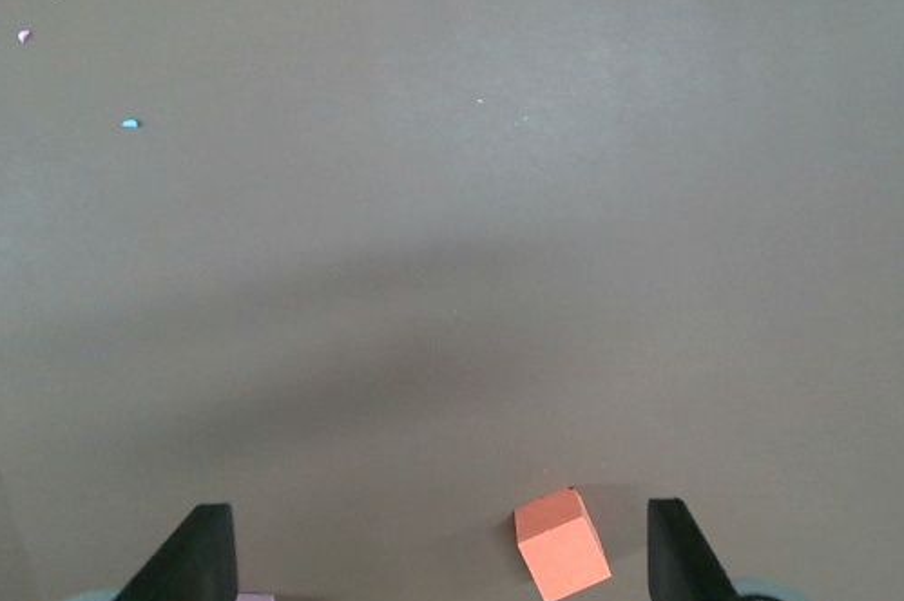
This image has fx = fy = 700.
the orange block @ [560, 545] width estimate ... 61 mm
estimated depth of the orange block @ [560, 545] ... 573 mm
